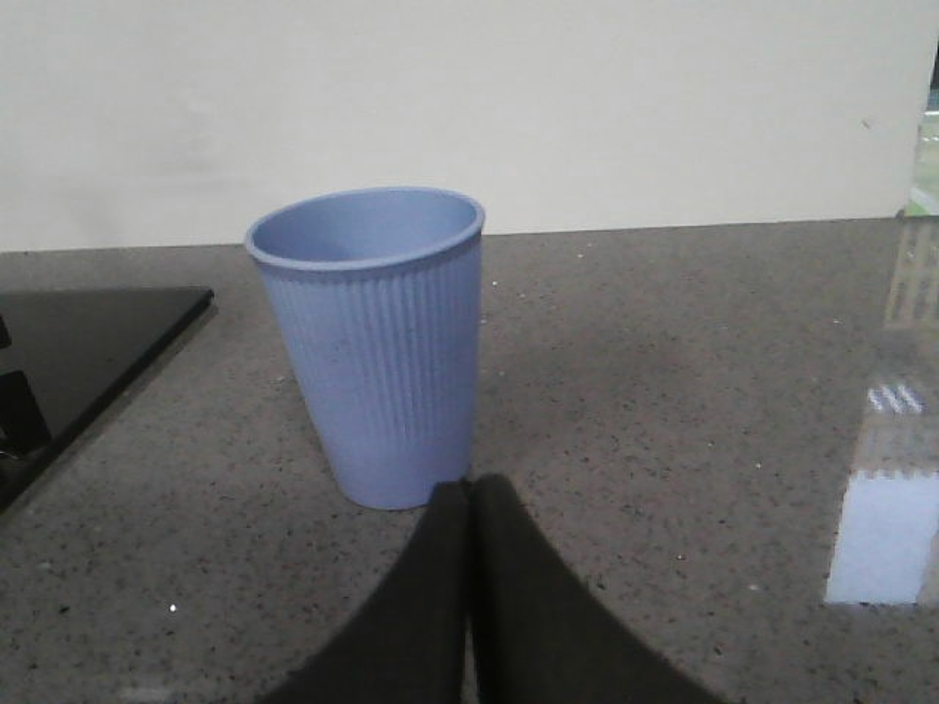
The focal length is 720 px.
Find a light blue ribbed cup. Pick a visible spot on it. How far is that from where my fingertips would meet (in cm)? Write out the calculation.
Where the fingertips would meet: at (479, 531), depth ≈ 11.7 cm
Light blue ribbed cup: at (370, 272), depth ≈ 21.6 cm
Forward = object depth - fingertip depth = 21.6 - 11.7 = 9.9 cm
Right of the fingertips ≈ -3.2 cm
Down from the fingertips ≈ -5.1 cm
Total distance = sqrt(forward^2 + right^2 + down^2) = sqrt(9.9^2 + (-3.2)^2 + (-5.1)^2) = 11.6 cm
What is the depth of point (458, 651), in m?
0.07
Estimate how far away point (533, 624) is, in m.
0.07
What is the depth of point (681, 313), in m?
0.41
